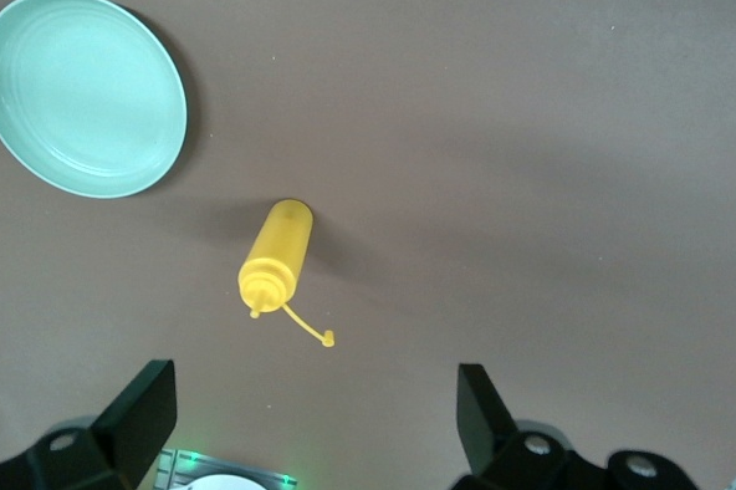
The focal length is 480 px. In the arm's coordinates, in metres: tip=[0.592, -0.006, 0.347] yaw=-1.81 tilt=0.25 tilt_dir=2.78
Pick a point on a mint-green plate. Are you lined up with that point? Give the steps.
Mint-green plate: pixel (82, 90)
Where the gripper would land: (348, 135)
Gap right in the picture ~ -0.263 m
Gap up in the picture ~ 0.049 m
Picture right, in the arm's axes = (cos(yaw), sin(yaw)) = (cos(-1.81), sin(-1.81)) = (-0.237, -0.972)
Picture up, in the arm's axes = (-sin(yaw), cos(yaw)) = (0.972, -0.237)
Move = gap right * picture right + gap up * picture up = -0.263 * (-0.237, -0.972) + 0.049 * (0.972, -0.237) = (0.110, 0.244) m
Goal = tip + move = (0.592, -0.006) + (0.110, 0.244) = (0.702, 0.238) m
Distance to move = sqrt(0.110**2 + 0.244**2) = 0.268 m
Lined up (within 0.02 m)? 0.268 >= 0.02, so no
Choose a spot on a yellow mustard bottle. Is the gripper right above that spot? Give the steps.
Yellow mustard bottle: pixel (270, 270)
Where the gripper would land: (348, 135)
Gap right in the picture ~ -0.060 m
Gap up in the picture ~ -0.078 m
Picture right, in the arm's axes = (cos(yaw), sin(yaw)) = (cos(-1.81), sin(-1.81)) = (-0.237, -0.972)
Picture up, in the arm's axes = (-sin(yaw), cos(yaw)) = (0.972, -0.237)
Move = gap right * picture right + gap up * picture up = -0.060 * (-0.237, -0.972) + (-0.078) * (0.972, -0.237) = (-0.062, 0.077) m
Goal = tip + move = (0.592, -0.006) + (-0.062, 0.077) = (0.530, 0.071) m
Distance to move = sqrt((-0.062)**2 + 0.077**2) = 0.099 m
Lined up (within 0.02 m)? 0.099 >= 0.02, so no
